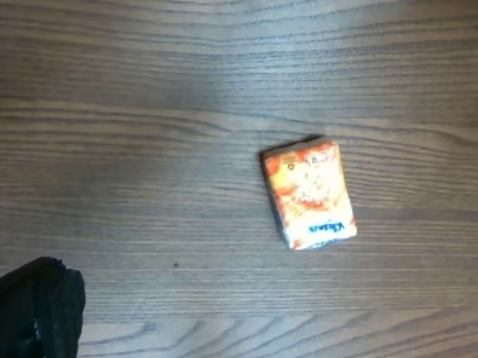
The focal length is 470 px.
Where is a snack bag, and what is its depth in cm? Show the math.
Position in the image: (303, 166)
Endpoints: (298, 144), (322, 244)
Size in the image = sqrt((322 - 298)^2 + (244 - 144)^2) = 103 px
Real size: about 7.7 cm
Distance from the camera = focal length * real size / size in the image = 470 * 7.7 / 103 = 35.1 cm
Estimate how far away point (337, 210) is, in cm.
33.4
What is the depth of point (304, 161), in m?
0.33
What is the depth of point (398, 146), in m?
0.38
